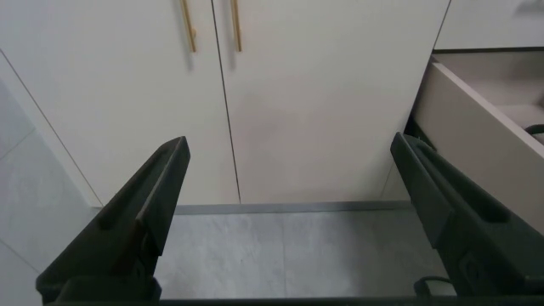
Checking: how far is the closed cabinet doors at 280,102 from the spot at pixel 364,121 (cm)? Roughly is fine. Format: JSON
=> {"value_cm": 20}
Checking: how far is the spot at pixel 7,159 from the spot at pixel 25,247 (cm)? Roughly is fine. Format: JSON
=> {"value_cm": 19}
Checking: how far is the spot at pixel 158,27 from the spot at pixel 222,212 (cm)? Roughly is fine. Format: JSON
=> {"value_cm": 60}
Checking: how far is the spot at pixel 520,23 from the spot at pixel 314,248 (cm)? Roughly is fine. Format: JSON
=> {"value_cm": 69}
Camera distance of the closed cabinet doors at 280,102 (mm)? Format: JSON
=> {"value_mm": 586}
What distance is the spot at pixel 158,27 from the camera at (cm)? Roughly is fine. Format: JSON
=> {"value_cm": 47}
